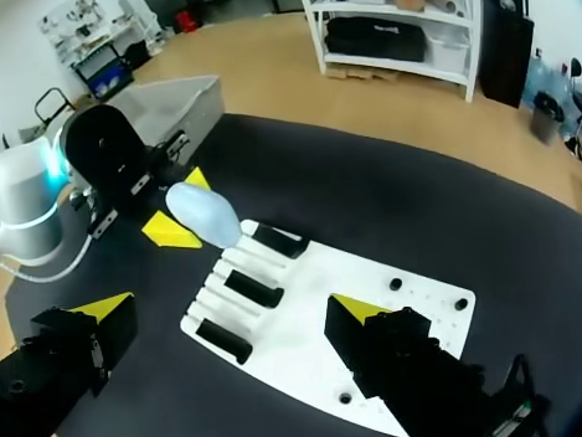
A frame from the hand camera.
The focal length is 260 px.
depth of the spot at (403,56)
It's 147.1 cm away.
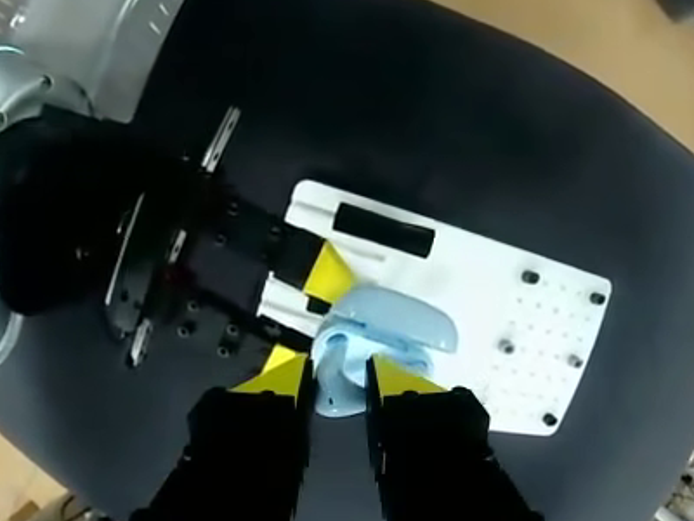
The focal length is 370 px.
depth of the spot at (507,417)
It's 28.9 cm away.
